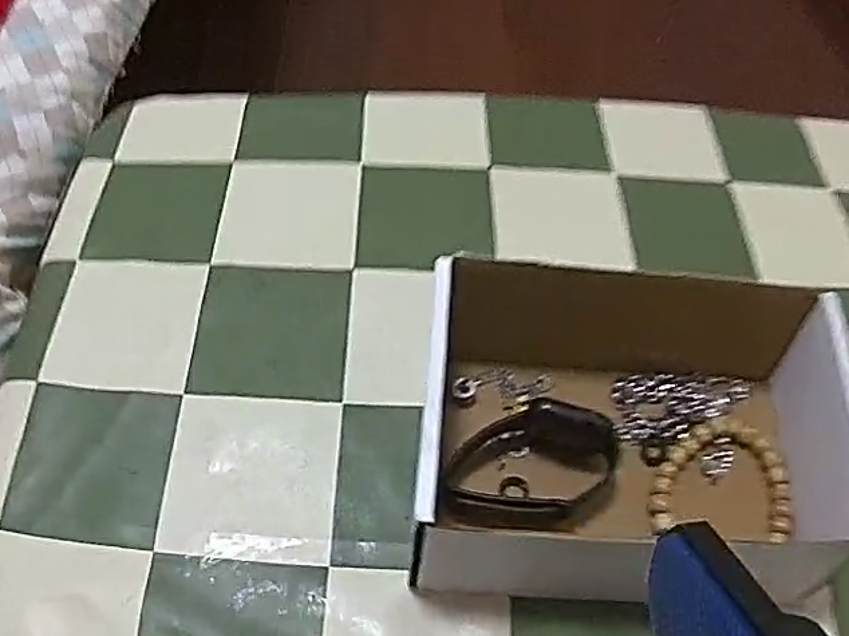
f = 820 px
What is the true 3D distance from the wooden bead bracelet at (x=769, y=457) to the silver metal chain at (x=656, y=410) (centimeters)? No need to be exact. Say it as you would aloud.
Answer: six centimetres
